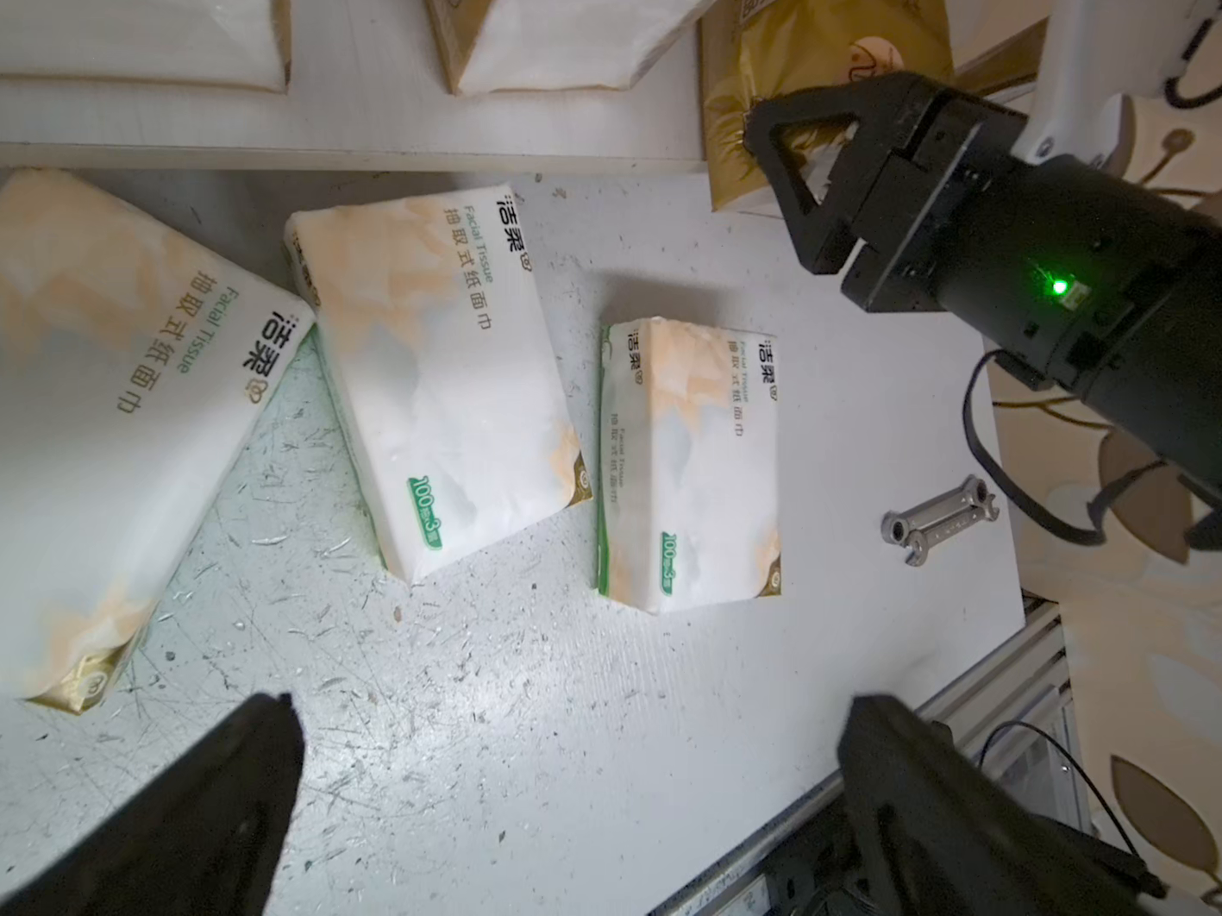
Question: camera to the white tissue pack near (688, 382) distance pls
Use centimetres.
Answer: 28.2

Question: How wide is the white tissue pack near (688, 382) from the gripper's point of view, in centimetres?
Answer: 9.2

